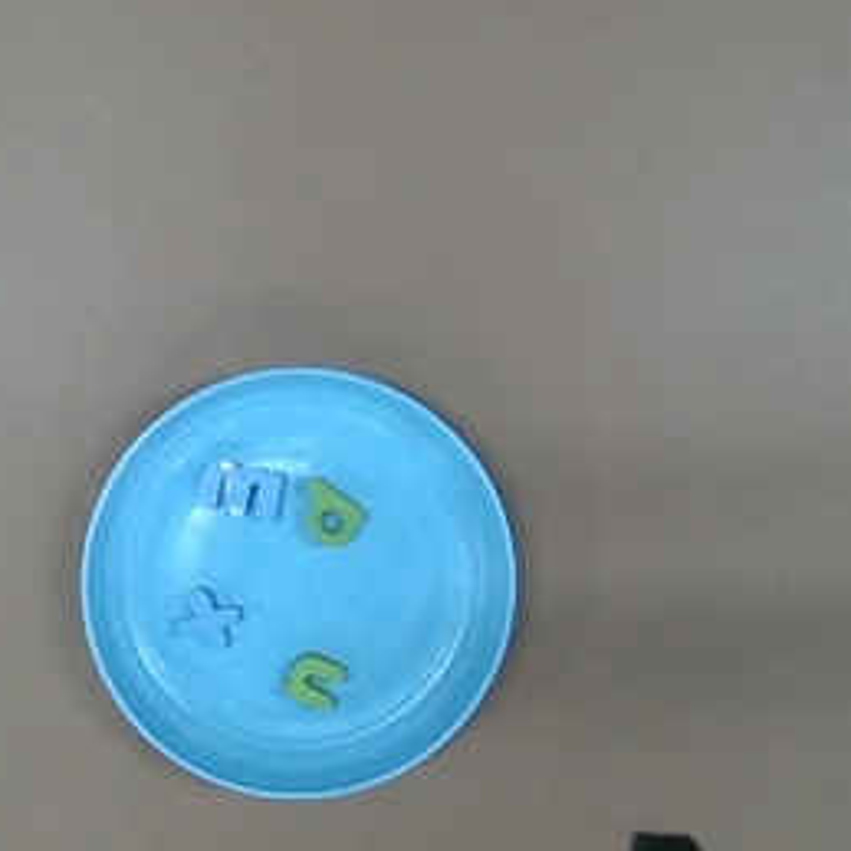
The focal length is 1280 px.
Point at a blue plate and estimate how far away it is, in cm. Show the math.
Pixel: (297, 560)
Endpoints: (83, 583), (514, 583)
Size in the image = 514 - 83 = 431 px
True size: about 19.8 cm
Distance = focal length * true size / size in the image = 1280 * 19.8 / 431 = 58.8 cm
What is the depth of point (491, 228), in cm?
61.0
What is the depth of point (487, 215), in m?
0.609
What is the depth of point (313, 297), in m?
0.606
